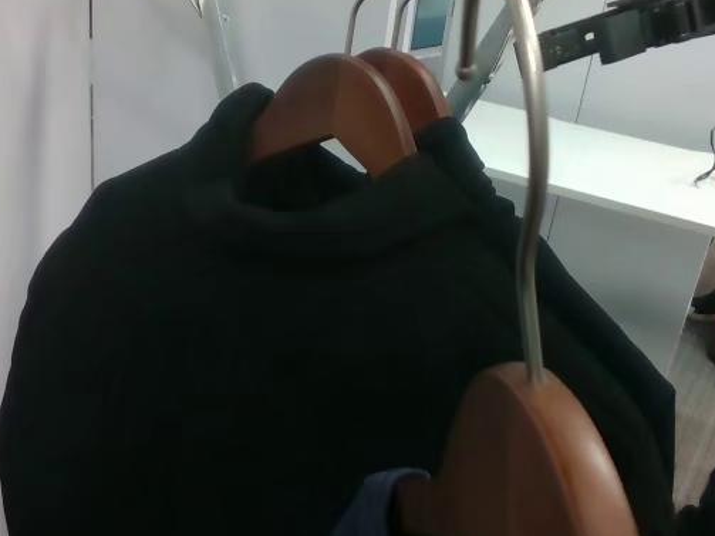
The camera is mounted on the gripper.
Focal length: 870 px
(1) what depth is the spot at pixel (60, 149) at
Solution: about 115.4 centimeters
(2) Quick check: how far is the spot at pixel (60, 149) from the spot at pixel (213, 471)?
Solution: about 75.3 centimeters
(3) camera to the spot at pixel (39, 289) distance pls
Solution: about 63.0 centimeters
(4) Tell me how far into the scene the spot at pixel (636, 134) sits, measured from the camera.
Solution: about 232.3 centimeters
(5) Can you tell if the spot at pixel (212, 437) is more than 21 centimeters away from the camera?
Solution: yes
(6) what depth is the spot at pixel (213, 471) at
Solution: about 52.3 centimeters
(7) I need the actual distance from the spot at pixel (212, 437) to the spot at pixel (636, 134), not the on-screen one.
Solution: about 203.5 centimeters
